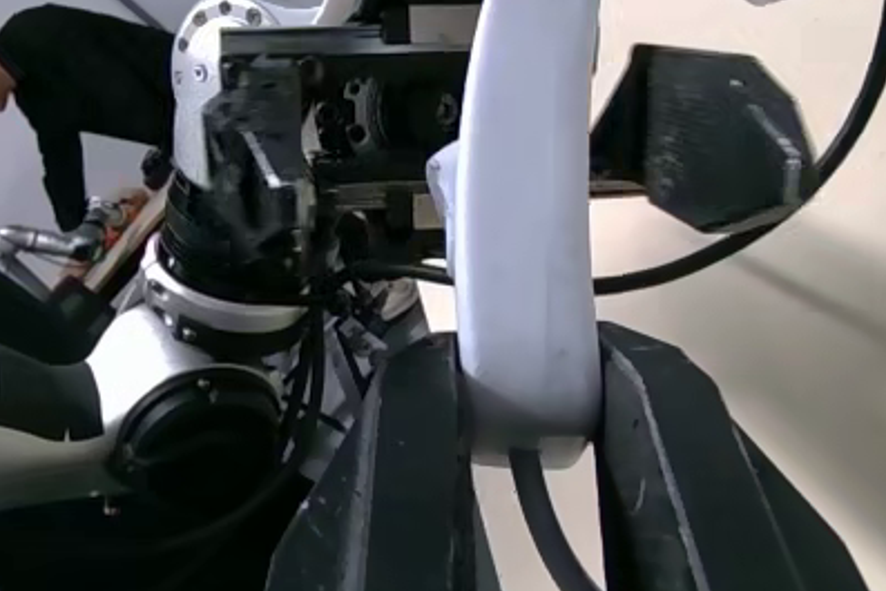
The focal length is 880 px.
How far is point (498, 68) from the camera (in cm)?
9.8
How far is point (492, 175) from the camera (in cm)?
9.3
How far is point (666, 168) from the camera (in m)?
0.15
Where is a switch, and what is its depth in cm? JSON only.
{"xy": [530, 188], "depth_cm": 9.2}
